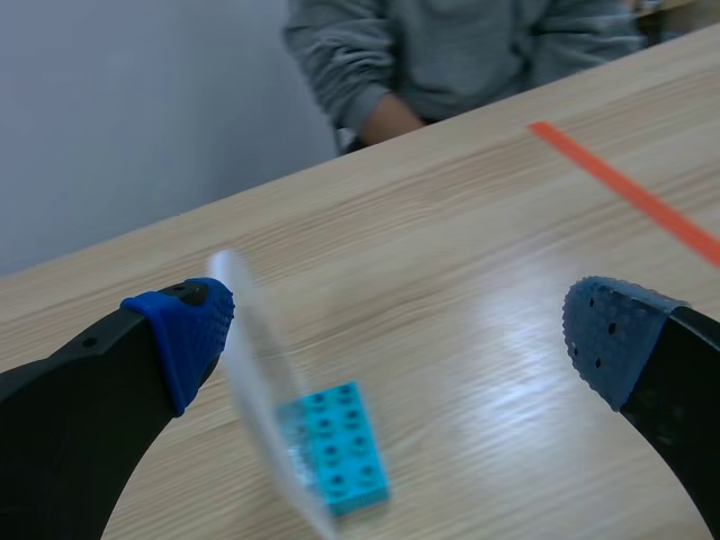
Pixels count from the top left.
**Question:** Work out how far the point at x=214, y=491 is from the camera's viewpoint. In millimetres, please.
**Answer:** Roughly 256 millimetres.

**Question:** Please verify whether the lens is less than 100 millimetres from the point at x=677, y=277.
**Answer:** No.

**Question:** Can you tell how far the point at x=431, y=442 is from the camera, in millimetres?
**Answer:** Roughly 252 millimetres.

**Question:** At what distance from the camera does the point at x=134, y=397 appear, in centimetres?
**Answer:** Roughly 8.3 centimetres.

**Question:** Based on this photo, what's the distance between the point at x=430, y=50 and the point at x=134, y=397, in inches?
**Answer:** Roughly 26.1 inches.

